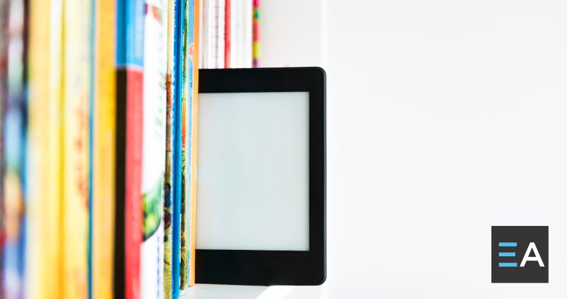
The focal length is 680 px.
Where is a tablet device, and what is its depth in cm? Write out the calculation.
Position in the image: (261, 177)
Edges: (259, 284), (261, 69)
Size in pixels = √((261 − 259)² + (284 − 69)²) = 215 px
Actual size ≈ 16.8 cm
Depth = focal length × actual size ÷ size in pixels = 680 × 16.8 ÷ 215 = 53.1 cm
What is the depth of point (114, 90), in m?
0.370
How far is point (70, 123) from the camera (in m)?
0.355
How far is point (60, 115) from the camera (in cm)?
35.5
